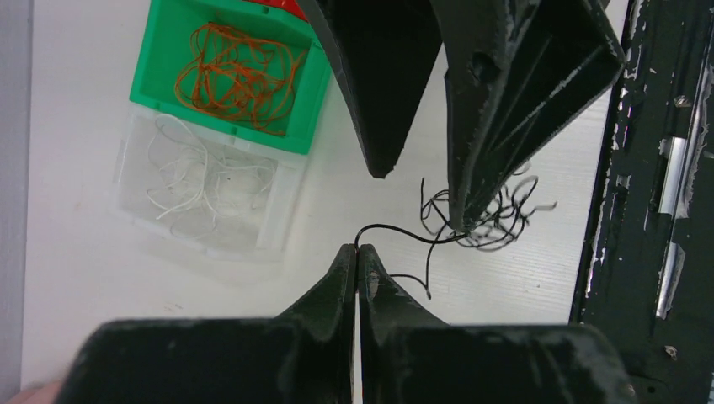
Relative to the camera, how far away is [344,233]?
15.90 inches

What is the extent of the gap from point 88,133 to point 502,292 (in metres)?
0.546

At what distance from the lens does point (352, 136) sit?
39.5 centimetres

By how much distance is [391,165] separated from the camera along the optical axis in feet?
0.585

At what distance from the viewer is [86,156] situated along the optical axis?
478 millimetres

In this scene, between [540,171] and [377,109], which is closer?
[377,109]

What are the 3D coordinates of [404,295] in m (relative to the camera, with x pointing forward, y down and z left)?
(0.090, 0.023, -0.010)

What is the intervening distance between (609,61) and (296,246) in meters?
0.355

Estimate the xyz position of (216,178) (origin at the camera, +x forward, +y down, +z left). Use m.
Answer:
(0.427, -0.030, 0.172)

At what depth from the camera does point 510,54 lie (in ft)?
0.271

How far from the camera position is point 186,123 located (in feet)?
1.157

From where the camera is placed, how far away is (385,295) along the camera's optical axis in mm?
89

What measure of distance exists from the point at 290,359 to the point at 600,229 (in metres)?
0.393

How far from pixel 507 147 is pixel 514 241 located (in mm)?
265

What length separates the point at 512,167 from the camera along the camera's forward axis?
0.138 m

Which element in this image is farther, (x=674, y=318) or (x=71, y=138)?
(x=71, y=138)

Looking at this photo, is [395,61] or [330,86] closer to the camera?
[395,61]

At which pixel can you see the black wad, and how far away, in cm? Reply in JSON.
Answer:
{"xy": [497, 220], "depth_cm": 36.7}
